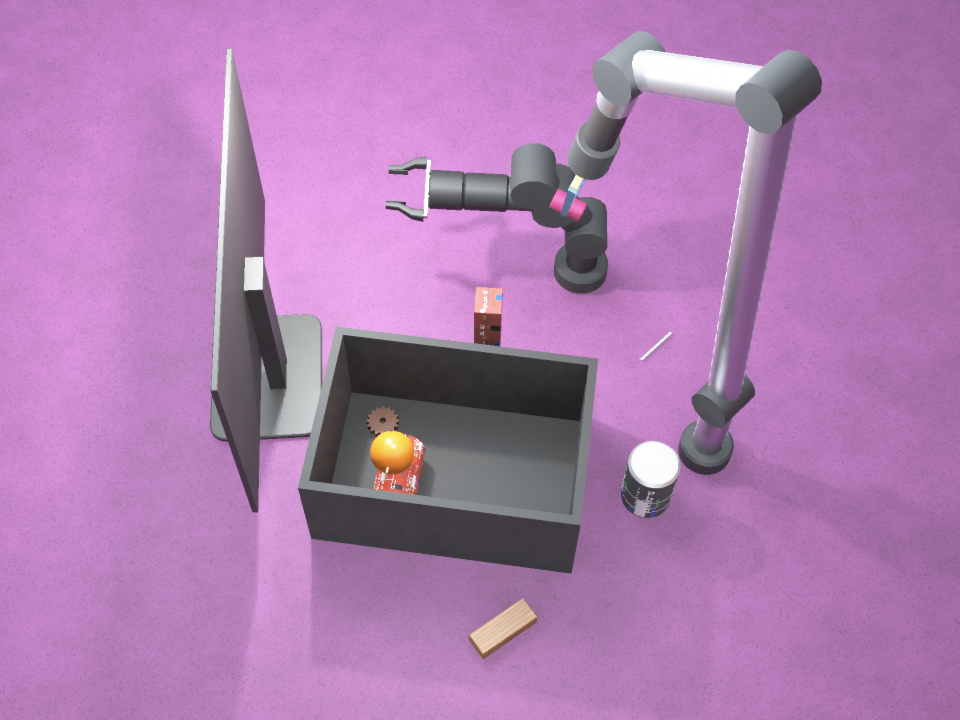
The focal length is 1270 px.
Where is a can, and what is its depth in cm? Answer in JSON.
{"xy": [650, 479], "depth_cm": 178.0}
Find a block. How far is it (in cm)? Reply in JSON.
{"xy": [502, 628], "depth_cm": 175.5}
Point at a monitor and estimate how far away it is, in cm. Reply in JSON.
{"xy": [254, 316], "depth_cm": 179.1}
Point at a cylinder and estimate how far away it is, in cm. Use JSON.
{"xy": [573, 209], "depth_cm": 175.4}
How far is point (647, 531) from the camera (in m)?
1.858
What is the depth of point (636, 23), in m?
2.396
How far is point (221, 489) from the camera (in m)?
1.887
